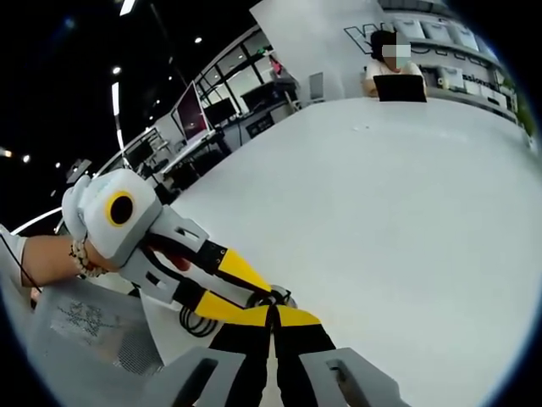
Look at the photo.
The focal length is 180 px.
The 3D distance between the wheel @ (284, 297) and the spot at pixel (226, 184) comes to 13.6 in.
From where the picture was taken, the wheel @ (284, 297) is about 5.2 in away.
The spot at pixel (193, 115) and the spot at pixel (406, 263) sit about 32.8 in from each other.
